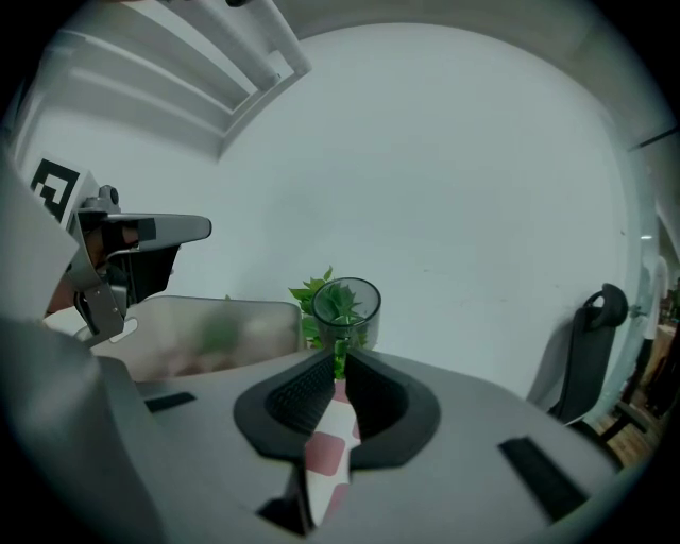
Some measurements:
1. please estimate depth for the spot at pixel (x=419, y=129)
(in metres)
0.38 metres
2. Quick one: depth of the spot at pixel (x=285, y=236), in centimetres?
54 centimetres
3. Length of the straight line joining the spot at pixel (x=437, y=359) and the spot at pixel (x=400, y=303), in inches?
9 inches
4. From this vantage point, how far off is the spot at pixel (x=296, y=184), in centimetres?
51 centimetres
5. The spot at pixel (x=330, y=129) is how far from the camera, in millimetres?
455 millimetres
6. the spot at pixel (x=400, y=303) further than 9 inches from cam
Yes
